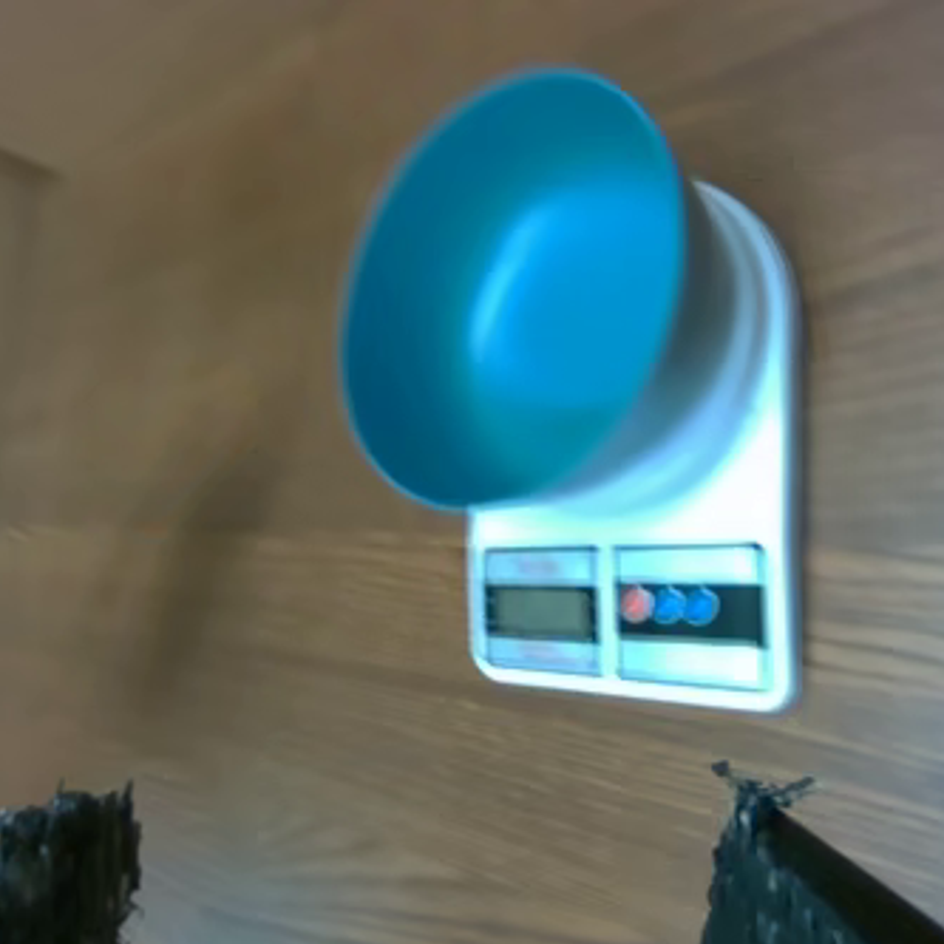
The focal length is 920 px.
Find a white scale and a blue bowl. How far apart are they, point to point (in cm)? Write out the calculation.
White scale: pixel (639, 568), depth ≈ 37.6 cm
Blue bowl: pixel (517, 265), depth ≈ 41.3 cm
Difference across the image ≈ 14.1 cm
Depth difference = 41.3 - 37.6 = 3.7 cm
Total distance = √(difference across the image² + depth difference²) = √(14.1² + 3.7²) = 14.6 cm
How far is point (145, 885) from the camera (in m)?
0.645
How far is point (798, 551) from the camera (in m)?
0.343
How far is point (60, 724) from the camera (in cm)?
76.9
